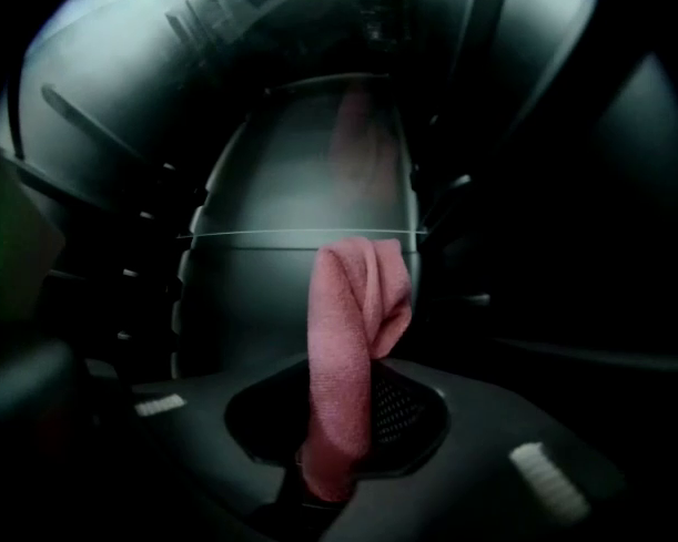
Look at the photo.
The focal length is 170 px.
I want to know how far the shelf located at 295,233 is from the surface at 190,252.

15.3 cm

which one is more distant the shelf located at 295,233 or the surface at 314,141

The surface at 314,141

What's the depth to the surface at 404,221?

15.0 cm

